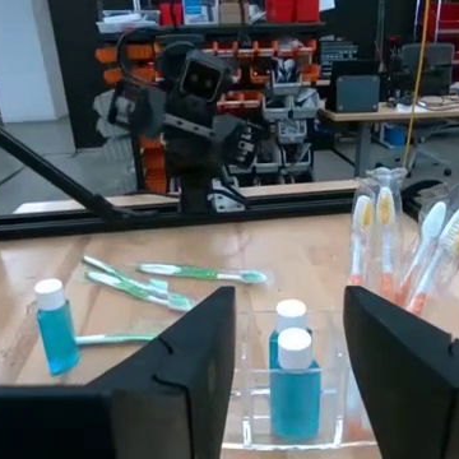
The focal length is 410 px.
**Question:** From the camera's view, would pushing the white lid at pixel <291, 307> on its right side make it slide toward the small blue bottle at pixel <56, 324>?
**Answer:** Yes.

**Question:** Between the small blue bottle at pixel <56, 324> and the image centre, which has the smaller pixel x-coordinate, the centre or the object?
**Answer:** The object.

